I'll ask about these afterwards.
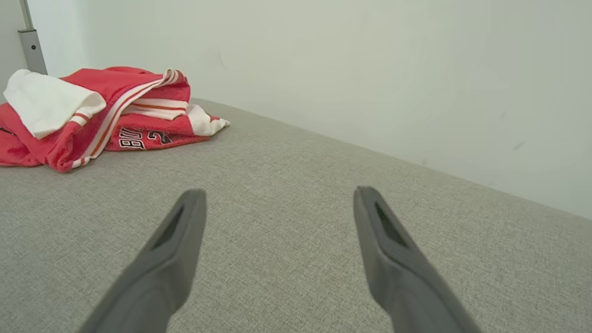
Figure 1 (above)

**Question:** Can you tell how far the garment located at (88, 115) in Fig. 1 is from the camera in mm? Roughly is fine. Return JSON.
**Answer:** {"result_mm": 381}

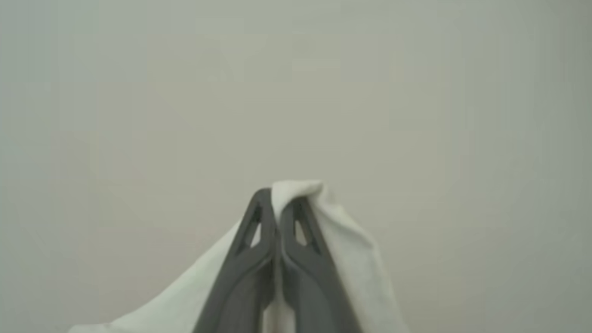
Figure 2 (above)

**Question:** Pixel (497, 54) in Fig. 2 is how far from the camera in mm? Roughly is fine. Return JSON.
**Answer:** {"result_mm": 346}

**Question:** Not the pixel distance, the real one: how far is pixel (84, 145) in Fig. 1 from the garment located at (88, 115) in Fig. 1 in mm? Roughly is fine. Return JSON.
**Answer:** {"result_mm": 34}

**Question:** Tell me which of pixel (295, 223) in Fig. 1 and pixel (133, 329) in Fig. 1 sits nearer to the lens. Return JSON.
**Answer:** {"result": "pixel (133, 329) in Fig. 1"}

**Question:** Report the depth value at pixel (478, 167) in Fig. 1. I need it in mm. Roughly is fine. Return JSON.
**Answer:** {"result_mm": 586}

